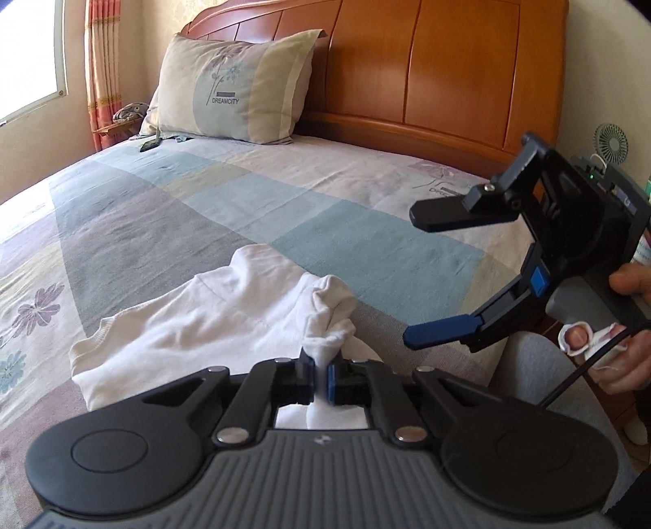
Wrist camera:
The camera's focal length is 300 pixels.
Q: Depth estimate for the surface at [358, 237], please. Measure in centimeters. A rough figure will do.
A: About 39 centimeters.
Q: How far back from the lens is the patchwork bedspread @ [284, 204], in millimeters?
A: About 476 millimeters.
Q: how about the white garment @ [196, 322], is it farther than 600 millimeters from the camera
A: Nope.
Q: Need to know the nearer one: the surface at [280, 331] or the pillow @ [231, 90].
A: The surface at [280, 331].
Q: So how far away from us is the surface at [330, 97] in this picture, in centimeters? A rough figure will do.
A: About 77 centimeters.
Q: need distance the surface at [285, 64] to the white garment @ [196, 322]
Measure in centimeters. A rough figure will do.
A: About 73 centimeters.
